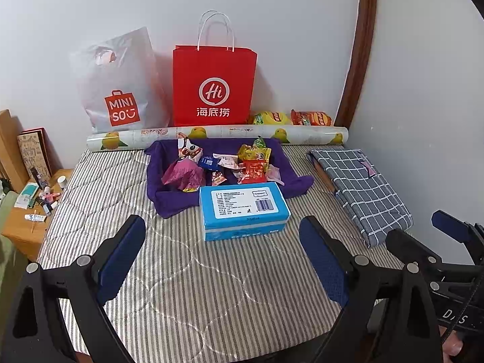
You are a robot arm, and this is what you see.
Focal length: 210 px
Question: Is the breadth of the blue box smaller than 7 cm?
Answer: no

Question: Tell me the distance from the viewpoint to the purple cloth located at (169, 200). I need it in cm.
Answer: around 38.9 cm

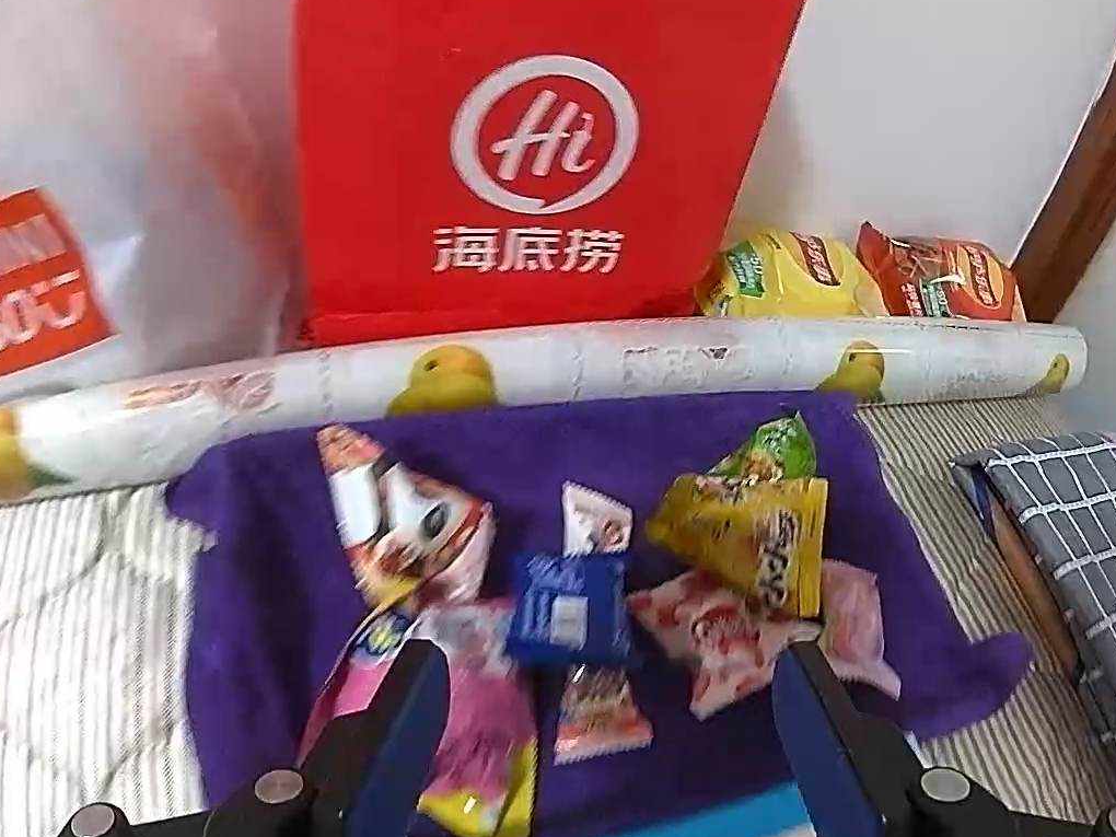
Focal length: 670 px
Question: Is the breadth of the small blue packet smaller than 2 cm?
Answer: no

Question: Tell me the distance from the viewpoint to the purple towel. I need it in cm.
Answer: around 25.8 cm

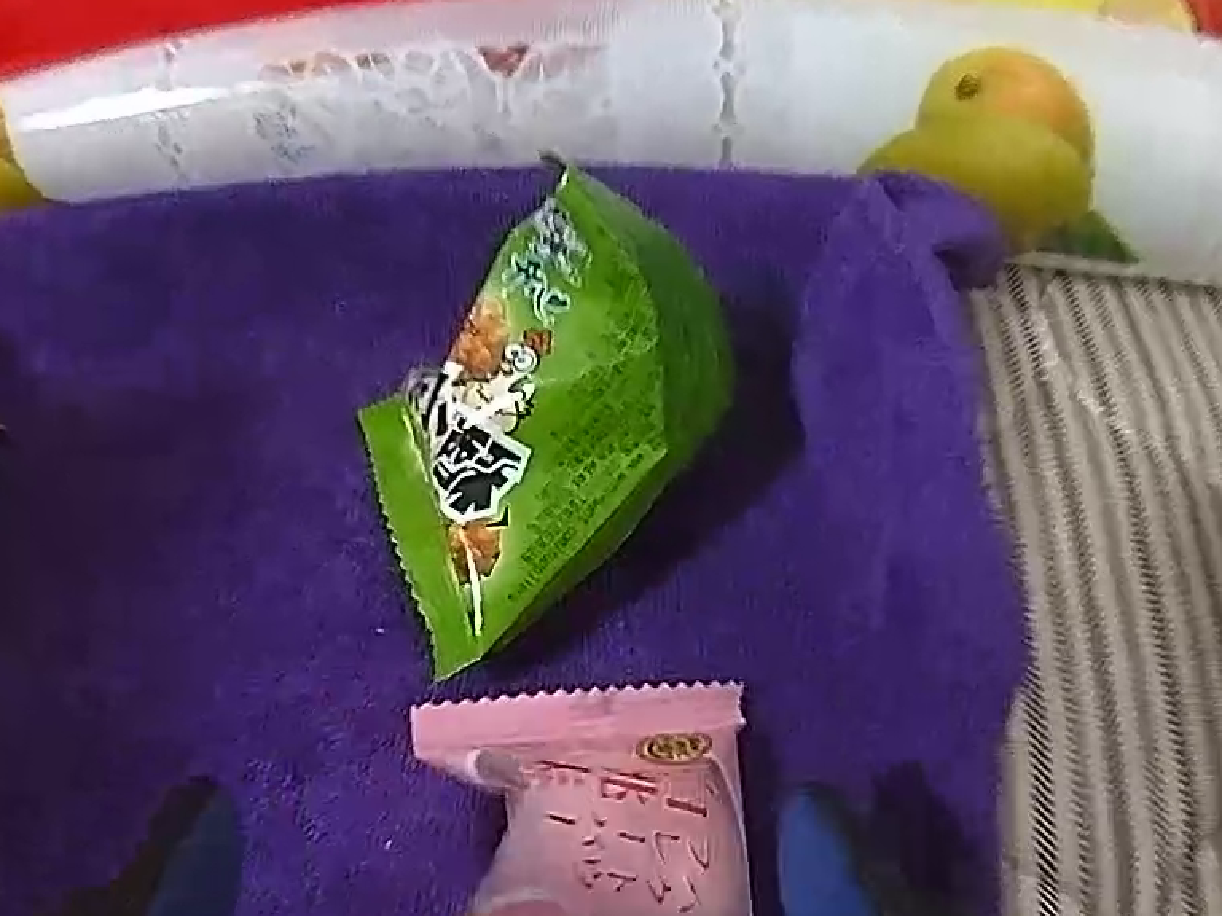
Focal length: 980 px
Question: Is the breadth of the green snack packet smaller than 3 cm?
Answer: no

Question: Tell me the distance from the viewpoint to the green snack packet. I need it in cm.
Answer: around 15.3 cm

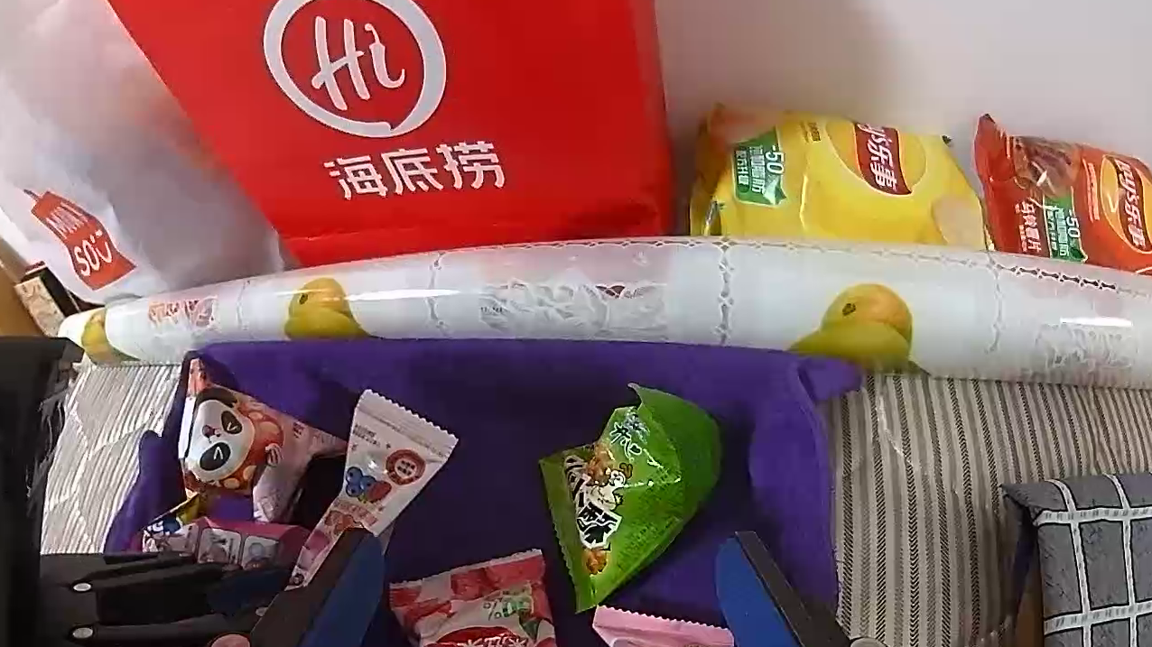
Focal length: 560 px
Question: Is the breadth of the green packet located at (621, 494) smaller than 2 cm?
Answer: no

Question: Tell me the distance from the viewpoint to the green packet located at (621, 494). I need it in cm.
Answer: around 19.1 cm

